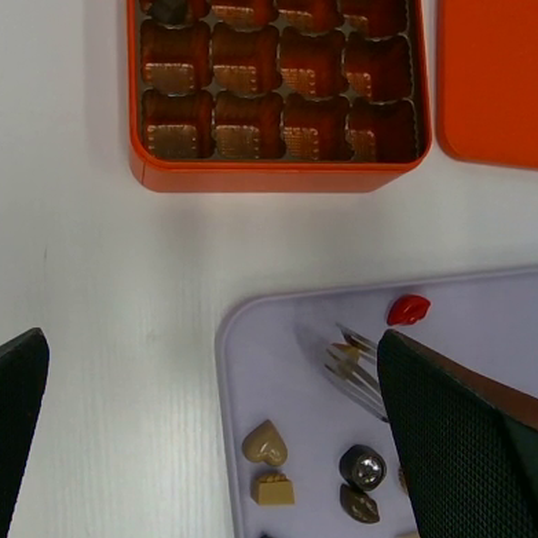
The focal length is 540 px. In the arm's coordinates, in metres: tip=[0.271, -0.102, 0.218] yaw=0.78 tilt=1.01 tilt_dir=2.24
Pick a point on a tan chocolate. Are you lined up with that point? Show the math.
Tan chocolate: pixel (344, 352)
Where the gripper would land if lowered vertically: (160, 349)
Offset right in the image: about 0.124 m
Offset up in the image: about -0.002 m
Image right, in the arm's axes = (cos(yaw), sin(yaw)) = (cos(0.78), sin(0.78)) = (0.711, 0.703)
Image up, in the arm's axes = (-sin(yaw), cos(yaw)) = (-0.703, 0.711)
Move = offset right * image right + offset up * image up = 0.124 * (0.711, 0.703) + (-0.002) * (-0.703, 0.711) = (0.090, 0.086) m
Goal = tip + move = (0.271, -0.102) + (0.090, 0.086) = (0.361, -0.016) m
Distance to move = sqrt(0.090^2 + 0.086^2) = 0.124 m
Lined up (within 0.02 m)? 0.124 >= 0.02, so no
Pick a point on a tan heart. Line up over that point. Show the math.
Tan heart: pixel (266, 442)
Where the gripper would land if lowered vertically: (160, 349)
Offset right in the image: about 0.068 m
Offset up in the image: about -0.059 m
Image right, in the arm's axes = (cos(yaw), sin(yaw)) = (cos(0.78), sin(0.78)) = (0.711, 0.703)
Image up, in the arm's axes = (-sin(yaw), cos(yaw)) = (-0.703, 0.711)
Move = offset right * image right + offset up * image up = 0.068 * (0.711, 0.703) + (-0.059) * (-0.703, 0.711) = (0.090, 0.006) m
Goal = tip + move = (0.271, -0.102) + (0.090, 0.006) = (0.361, -0.096) m
Distance to move = sqrt(0.090^2 + 0.006^2) = 0.090 m
Lined up already (within 0.02 m)? 0.090 >= 0.02, so no
